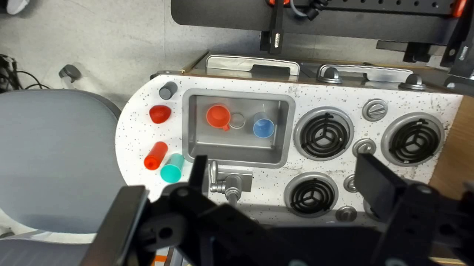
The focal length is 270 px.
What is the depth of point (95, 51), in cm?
112.3
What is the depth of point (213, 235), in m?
0.088
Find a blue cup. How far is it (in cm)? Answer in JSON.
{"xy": [263, 127], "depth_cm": 63.5}
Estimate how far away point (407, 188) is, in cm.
11.9
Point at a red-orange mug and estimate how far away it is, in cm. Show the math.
Position in the image: (219, 116)
Opposite edges: (206, 113), (230, 118)
Span in the image = sqrt((230 - 206)^2 + (118 - 113)^2) = 25 px
True span ≈ 5.8 cm
Depth = focal length * true span / span in the image = 270 * 5.8 / 25 = 62.6 cm
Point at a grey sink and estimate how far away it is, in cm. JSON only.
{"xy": [287, 128], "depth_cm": 62.7}
